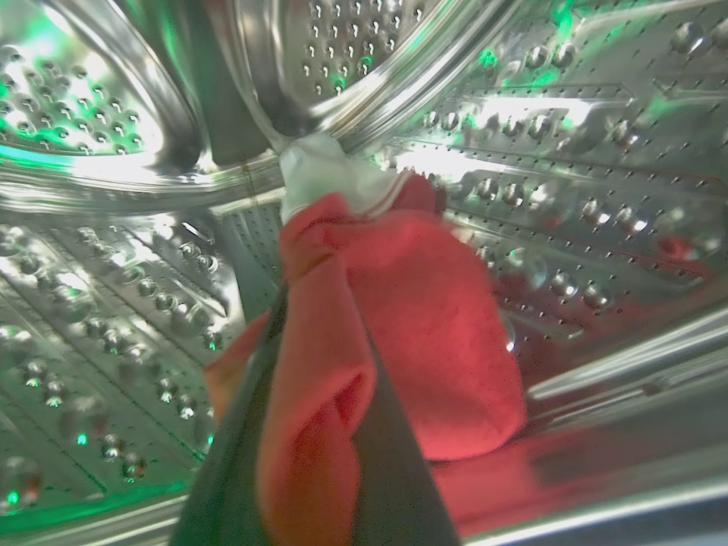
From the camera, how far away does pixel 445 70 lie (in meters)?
0.32

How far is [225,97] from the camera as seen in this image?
0.30 meters

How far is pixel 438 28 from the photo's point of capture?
29.7 centimetres

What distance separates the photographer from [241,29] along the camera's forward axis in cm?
26.5

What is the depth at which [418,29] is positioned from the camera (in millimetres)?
304

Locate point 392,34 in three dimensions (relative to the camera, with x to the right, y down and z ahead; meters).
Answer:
(0.023, -0.198, 0.305)

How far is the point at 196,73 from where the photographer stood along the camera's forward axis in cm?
27.8

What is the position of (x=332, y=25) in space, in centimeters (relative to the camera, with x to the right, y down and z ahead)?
(-2.5, -19.7, 28.7)

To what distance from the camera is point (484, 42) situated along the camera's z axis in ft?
0.98

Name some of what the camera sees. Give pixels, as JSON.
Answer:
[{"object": "perforated steel drum", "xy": [68, 303]}, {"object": "red garment", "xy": [431, 325]}]

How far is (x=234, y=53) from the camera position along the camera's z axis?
276 mm
